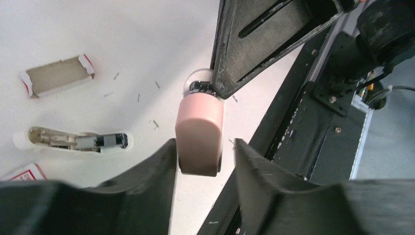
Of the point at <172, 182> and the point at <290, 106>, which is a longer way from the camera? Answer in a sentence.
The point at <290, 106> is the more distant one.
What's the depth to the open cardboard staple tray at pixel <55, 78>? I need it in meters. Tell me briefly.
Estimated at 0.275 metres.
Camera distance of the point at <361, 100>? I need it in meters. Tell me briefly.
Looks like 0.384 metres.
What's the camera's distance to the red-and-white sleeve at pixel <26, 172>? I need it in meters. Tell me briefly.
Somewhere near 0.220 metres.
